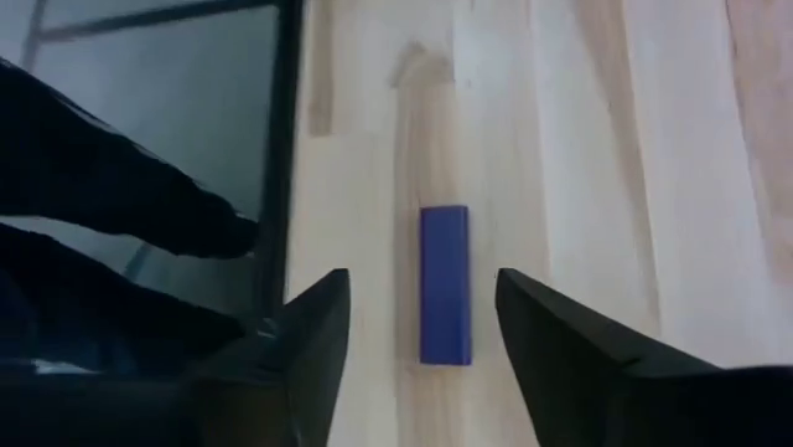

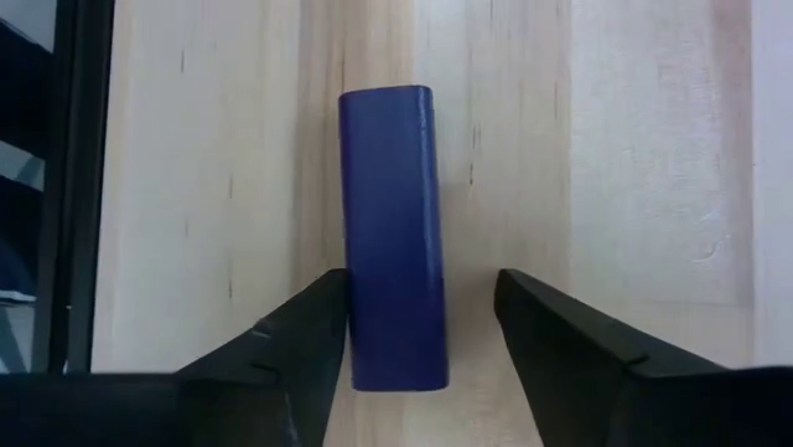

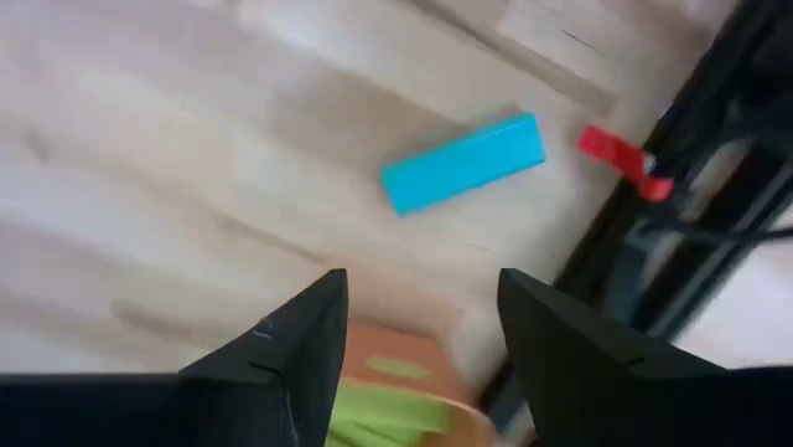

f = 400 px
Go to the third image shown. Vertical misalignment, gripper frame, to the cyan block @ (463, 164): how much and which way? Up by 1.4 centimetres
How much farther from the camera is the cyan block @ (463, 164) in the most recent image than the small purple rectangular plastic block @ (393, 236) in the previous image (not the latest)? 10.4 centimetres
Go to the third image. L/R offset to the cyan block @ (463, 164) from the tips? Right by 2.2 centimetres
